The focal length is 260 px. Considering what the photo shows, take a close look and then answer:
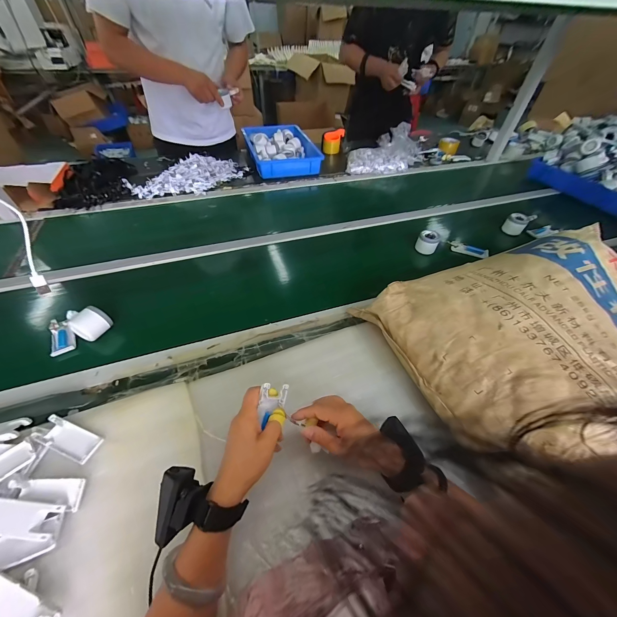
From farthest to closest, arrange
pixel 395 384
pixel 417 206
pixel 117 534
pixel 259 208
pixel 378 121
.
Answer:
1. pixel 417 206
2. pixel 378 121
3. pixel 259 208
4. pixel 395 384
5. pixel 117 534

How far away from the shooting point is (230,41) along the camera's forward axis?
3.563ft

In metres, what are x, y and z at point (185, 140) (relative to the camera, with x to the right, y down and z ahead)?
(-0.539, -0.736, 1.139)

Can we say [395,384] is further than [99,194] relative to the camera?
No

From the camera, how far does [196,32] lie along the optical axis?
93.9 cm

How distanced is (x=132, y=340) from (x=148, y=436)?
13.06 inches

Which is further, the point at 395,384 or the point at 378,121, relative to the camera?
the point at 378,121

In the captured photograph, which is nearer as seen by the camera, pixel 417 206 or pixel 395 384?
pixel 395 384

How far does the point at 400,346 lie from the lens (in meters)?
0.501

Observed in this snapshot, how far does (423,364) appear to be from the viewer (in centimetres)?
46.0

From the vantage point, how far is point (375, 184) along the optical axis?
1.133 metres

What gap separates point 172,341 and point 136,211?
2.183ft

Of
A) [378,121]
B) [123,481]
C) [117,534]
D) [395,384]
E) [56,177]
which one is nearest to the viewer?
[117,534]

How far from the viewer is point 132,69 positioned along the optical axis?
91.2cm

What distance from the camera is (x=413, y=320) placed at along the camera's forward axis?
484 millimetres

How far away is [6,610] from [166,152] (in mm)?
1408

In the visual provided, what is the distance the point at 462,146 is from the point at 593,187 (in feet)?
2.432

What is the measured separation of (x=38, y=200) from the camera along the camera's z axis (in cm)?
87.8

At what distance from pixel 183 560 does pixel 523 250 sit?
0.818 m

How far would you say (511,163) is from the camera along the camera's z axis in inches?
47.06

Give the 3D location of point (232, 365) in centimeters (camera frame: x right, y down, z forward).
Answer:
(-15.2, 11.5, 52.3)

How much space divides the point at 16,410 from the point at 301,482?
49.3 cm

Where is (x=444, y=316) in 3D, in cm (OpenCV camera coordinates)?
(24.2, 1.5, 46.4)
